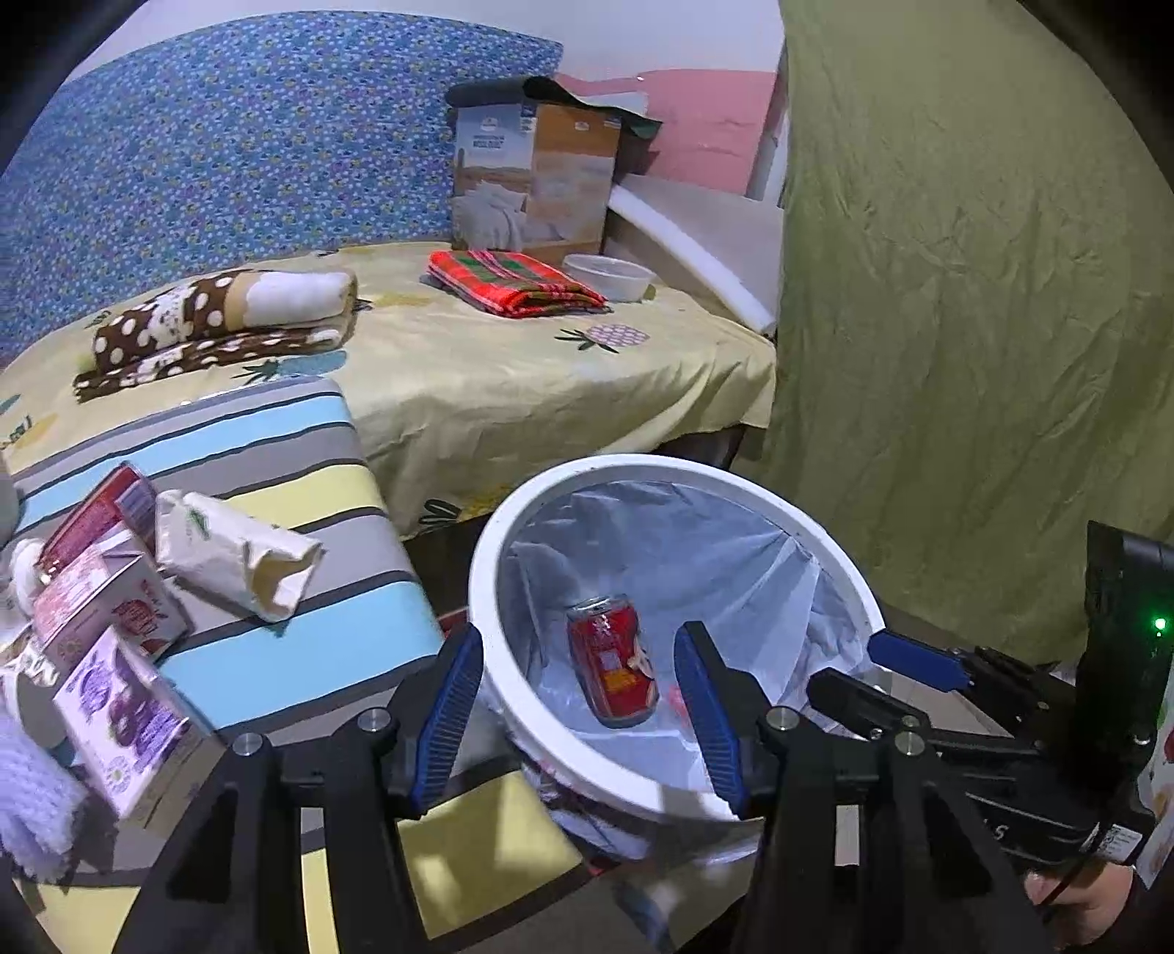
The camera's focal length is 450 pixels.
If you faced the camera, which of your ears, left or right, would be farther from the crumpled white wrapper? Left.
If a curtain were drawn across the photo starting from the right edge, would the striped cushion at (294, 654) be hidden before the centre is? No.
